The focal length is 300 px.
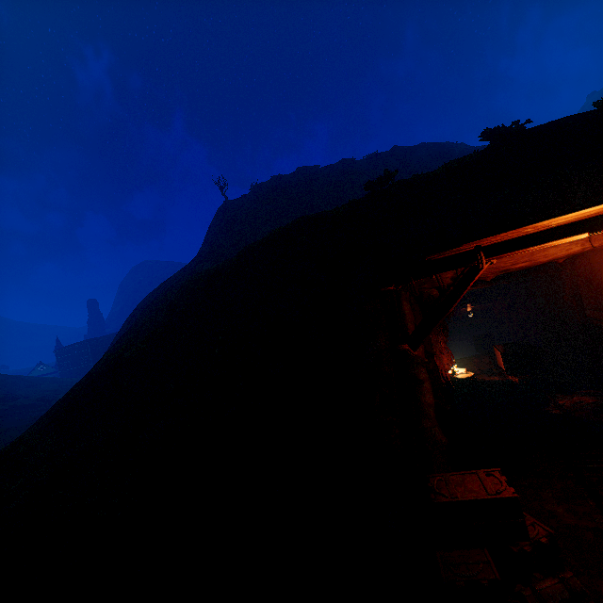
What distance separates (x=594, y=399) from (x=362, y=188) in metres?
30.3

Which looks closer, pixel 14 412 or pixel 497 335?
pixel 497 335

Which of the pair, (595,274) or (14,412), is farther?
(14,412)

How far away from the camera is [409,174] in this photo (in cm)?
3591

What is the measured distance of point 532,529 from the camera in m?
4.14

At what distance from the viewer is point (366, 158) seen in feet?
125

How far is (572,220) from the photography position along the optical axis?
458cm

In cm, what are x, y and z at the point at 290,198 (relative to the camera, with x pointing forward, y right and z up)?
(3447, -124, 1179)

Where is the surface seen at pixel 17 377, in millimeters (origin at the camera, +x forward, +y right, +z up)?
(57531, -54205, -14473)

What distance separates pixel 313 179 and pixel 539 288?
27.6 metres

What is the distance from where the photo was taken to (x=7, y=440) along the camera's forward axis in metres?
25.6

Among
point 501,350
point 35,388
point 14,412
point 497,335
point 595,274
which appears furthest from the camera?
point 35,388

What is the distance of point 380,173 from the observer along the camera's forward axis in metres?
35.8

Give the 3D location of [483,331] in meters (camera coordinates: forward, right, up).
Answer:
(28.27, 17.09, -2.78)

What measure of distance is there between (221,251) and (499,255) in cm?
3026

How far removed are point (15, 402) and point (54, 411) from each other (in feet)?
151

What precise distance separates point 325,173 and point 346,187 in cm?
399

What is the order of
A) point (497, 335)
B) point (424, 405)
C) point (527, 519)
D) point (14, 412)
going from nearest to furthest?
point (527, 519)
point (424, 405)
point (497, 335)
point (14, 412)

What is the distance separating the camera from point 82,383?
11750mm

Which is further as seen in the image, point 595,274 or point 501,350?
point 501,350

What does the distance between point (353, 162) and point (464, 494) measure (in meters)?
39.5

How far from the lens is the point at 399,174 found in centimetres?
3578

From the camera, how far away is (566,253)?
5430 mm
